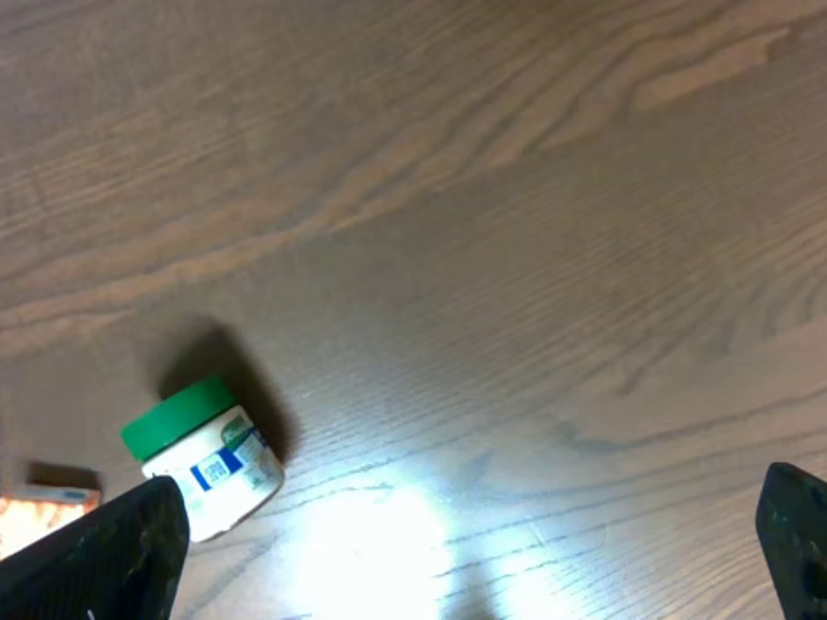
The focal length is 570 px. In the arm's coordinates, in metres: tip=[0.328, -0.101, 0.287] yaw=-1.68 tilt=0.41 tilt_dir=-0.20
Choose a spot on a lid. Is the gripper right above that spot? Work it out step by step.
Lid: at (198, 403)
Where the gripper would land: (446, 354)
Gap right in the image: about -0.149 m
Gap up in the image: about -0.026 m
Image right, in the arm's axes = (cos(yaw), sin(yaw)) = (cos(-1.68), sin(-1.68)) = (-0.109, -0.994)
Image up, in the arm's axes = (-sin(yaw), cos(yaw)) = (0.994, -0.109)
Move = gap right * image right + gap up * image up = -0.149 * (-0.109, -0.994) + (-0.026) * (0.994, -0.109) = (-0.010, 0.151) m
New position = tip + move = (0.328, -0.101) + (-0.010, 0.151) = (0.318, 0.050) m
Distance to move = sqrt((-0.010)^2 + 0.151^2) = 0.151 m
Lined up (within 0.02 m)? 0.151 >= 0.02, so no
